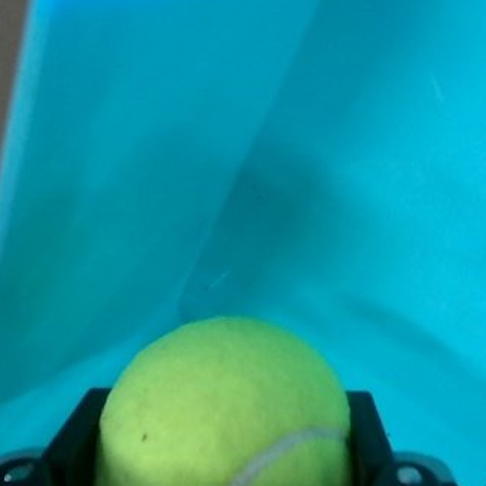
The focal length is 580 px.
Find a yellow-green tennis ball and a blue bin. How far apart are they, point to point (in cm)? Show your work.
Yellow-green tennis ball: pixel (223, 459), depth ≈ 11.3 cm
Blue bin: pixel (402, 106), depth ≈ 16.9 cm
Offset in the image plane ≈ 9.3 cm
Depth offset = 16.9 − 11.3 = 5.6 cm
Distance = √(offset in the image plane² + depth offset²) = √(9.3² + 5.6²) = 10.9 cm
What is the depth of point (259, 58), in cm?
16.0
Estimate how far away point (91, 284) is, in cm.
15.9
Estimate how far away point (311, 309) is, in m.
0.21
